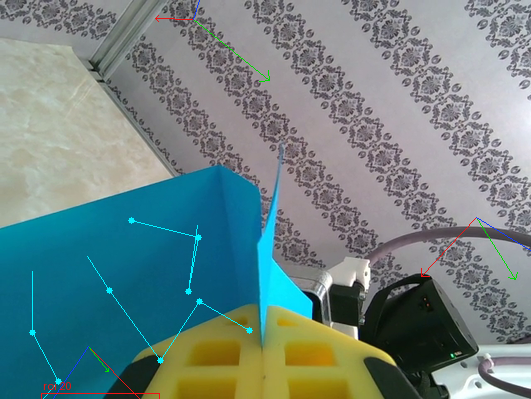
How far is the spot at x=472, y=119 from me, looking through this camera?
About 22.1 inches from the camera.
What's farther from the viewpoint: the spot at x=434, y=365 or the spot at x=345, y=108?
That would be the spot at x=345, y=108.
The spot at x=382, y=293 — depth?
It's roughly 9.6 inches from the lens.
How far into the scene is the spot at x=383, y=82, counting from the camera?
Around 22.9 inches.
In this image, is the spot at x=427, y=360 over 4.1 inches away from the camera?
yep
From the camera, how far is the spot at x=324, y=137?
Depth: 25.1 inches.
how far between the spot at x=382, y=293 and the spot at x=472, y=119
About 18.6 inches, straight-line.
